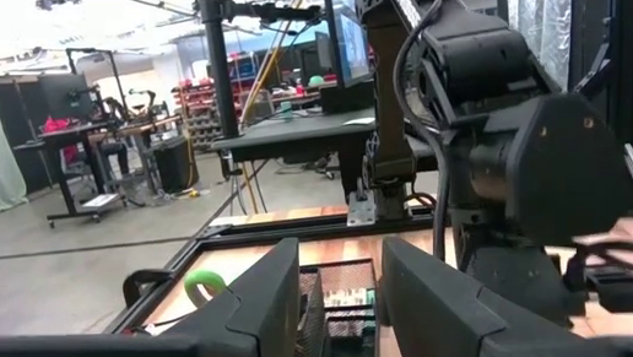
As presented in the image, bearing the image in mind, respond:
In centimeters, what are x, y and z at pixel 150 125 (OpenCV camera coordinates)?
(-188.3, -59.6, 443.5)

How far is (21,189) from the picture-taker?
465.0cm

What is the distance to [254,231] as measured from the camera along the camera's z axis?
77.7 centimetres

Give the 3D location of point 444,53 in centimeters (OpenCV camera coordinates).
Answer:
(8.9, -8.7, 28.0)

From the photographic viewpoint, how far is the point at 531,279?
0.775 ft

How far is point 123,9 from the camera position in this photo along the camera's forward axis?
4619 millimetres

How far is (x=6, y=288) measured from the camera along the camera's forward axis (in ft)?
8.707

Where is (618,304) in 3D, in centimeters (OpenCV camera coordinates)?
(20.0, 8.4, 26.4)

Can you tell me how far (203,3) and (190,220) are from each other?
2680 mm

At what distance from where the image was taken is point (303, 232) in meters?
0.726

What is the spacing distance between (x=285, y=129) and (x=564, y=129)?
0.916 m

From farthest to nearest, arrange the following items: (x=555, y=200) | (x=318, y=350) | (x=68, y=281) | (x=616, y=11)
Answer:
1. (x=68, y=281)
2. (x=616, y=11)
3. (x=318, y=350)
4. (x=555, y=200)

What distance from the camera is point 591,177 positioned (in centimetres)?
20.4

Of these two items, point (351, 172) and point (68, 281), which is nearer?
point (351, 172)

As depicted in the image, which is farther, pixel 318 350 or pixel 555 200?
pixel 318 350

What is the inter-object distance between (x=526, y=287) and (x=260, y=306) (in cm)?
21.7

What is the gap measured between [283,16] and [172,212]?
288.0cm

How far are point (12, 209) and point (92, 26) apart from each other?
244.7 cm

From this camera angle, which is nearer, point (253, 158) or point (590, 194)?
point (590, 194)

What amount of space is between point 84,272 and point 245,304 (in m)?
3.169

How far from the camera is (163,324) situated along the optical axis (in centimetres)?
51.4

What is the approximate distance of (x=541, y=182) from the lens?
20.4 centimetres

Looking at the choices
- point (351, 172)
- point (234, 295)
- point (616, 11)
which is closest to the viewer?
point (234, 295)
